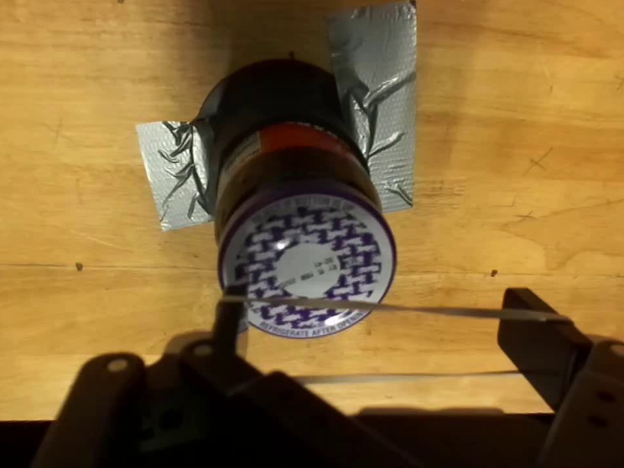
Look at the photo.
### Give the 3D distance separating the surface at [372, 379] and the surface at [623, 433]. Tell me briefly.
My estimate is 12.6 inches.

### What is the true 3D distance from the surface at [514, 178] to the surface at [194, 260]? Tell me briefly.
Estimated: 8.6 inches.

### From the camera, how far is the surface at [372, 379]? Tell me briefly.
The depth is 15.5 inches.

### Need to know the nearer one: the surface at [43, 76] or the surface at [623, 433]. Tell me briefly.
I'd say the surface at [623, 433].

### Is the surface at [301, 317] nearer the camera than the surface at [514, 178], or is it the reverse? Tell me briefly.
The surface at [301, 317] is in front.

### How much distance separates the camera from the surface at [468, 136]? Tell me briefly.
11.9 inches from the camera.

